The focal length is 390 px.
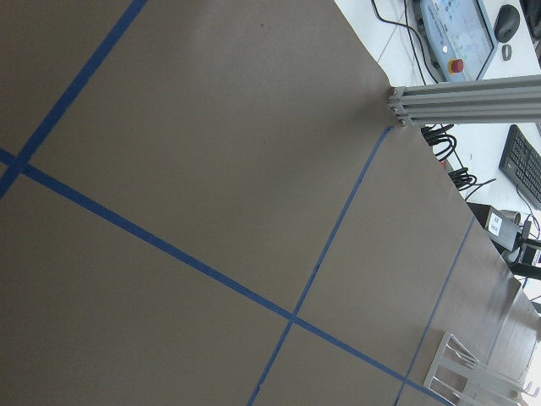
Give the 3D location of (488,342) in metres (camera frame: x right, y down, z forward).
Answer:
(0.590, 0.372, 1.064)

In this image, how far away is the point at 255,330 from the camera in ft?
1.751

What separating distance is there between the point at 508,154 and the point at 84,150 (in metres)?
1.225

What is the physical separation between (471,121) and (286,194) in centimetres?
29.6

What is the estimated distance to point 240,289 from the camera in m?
0.508

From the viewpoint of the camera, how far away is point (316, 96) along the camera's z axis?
21.38 inches

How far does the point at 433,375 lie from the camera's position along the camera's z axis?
2.852 feet

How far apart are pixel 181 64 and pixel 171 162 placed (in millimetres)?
104

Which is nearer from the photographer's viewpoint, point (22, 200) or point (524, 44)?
point (22, 200)

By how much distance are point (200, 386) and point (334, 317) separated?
0.243 meters

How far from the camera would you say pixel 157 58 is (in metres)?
0.399

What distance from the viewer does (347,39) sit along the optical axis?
1.853ft

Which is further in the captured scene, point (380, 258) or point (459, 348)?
point (459, 348)

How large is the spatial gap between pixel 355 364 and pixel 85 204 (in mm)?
533

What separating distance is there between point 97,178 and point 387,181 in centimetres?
47.1

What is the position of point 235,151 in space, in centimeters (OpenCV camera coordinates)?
(-4.3, -6.4, 47.3)

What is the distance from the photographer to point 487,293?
101.3 cm

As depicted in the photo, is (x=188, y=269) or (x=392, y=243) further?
(x=392, y=243)

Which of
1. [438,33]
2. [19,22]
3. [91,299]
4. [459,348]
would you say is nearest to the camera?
[19,22]

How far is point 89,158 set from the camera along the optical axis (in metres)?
0.372

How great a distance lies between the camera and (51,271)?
36.5 centimetres

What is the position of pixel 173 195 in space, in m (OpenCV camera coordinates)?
(-0.107, -0.010, 0.431)

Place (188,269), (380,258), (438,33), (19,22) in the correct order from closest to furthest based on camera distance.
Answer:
1. (19,22)
2. (188,269)
3. (380,258)
4. (438,33)
